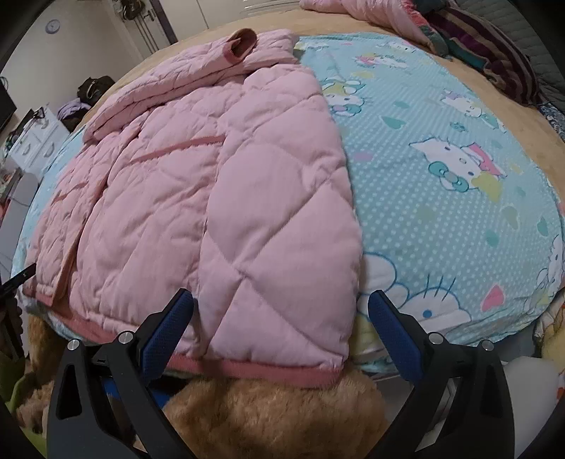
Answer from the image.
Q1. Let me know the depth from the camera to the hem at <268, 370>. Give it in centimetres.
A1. 9.9 cm

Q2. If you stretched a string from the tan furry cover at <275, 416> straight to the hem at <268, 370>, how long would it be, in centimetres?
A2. 2.9 cm

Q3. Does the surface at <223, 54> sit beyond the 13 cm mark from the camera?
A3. yep

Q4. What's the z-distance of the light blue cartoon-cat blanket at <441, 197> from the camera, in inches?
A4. 5.6 in

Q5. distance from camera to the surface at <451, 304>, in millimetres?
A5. 109 mm

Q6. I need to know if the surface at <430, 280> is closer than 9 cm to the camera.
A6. nope

